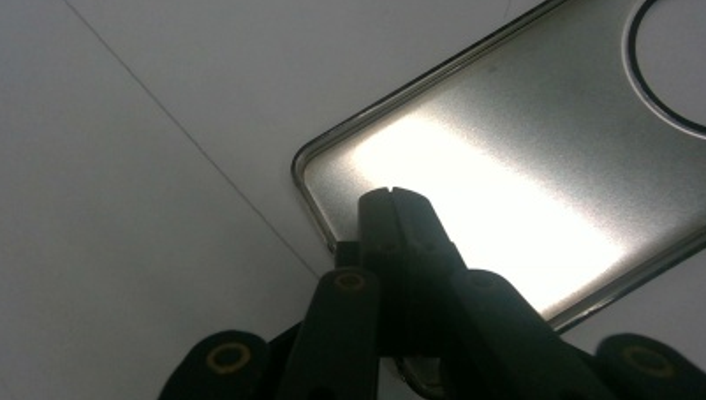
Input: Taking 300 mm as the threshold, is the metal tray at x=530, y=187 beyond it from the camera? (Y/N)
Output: N
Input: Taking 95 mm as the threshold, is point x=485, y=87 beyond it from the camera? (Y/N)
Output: Y
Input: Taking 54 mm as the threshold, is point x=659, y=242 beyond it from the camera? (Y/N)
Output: Y
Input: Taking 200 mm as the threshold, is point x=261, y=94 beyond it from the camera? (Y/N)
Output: N
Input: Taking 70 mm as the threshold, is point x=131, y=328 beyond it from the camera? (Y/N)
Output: Y
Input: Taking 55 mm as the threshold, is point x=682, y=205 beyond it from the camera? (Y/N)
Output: Y
